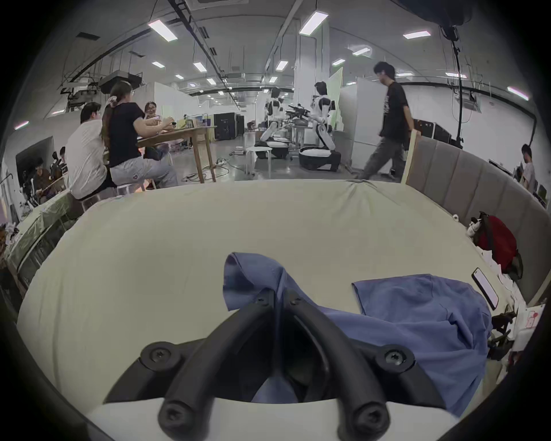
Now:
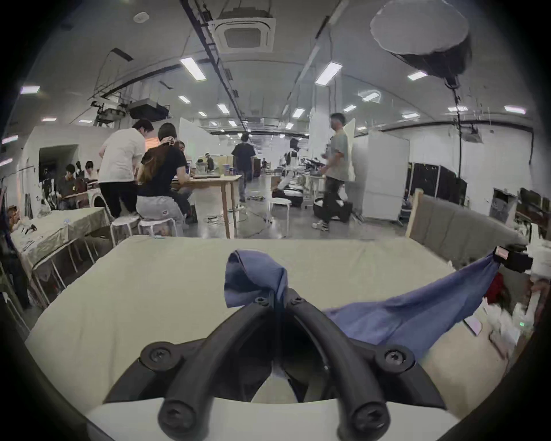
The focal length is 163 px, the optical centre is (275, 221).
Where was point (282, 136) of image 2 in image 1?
[266, 91]
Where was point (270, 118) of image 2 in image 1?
[253, 73]
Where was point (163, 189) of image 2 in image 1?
[131, 152]
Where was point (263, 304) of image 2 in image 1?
on the gripper
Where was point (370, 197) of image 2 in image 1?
[360, 147]
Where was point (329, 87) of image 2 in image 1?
[315, 38]
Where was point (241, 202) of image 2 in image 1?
[222, 157]
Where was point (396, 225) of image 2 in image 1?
[389, 178]
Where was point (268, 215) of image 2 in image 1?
[250, 167]
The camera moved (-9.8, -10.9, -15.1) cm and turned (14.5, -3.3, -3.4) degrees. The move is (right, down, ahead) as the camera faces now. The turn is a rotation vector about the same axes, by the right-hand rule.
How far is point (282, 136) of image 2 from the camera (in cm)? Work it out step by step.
Same point in image 1: (266, 91)
Lens distortion: too large to triangulate
Estimated depth ≈ 707.1 cm
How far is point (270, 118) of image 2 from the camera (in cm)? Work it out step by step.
Same point in image 1: (253, 73)
Lens distortion: too large to triangulate
Estimated depth ≈ 753.8 cm
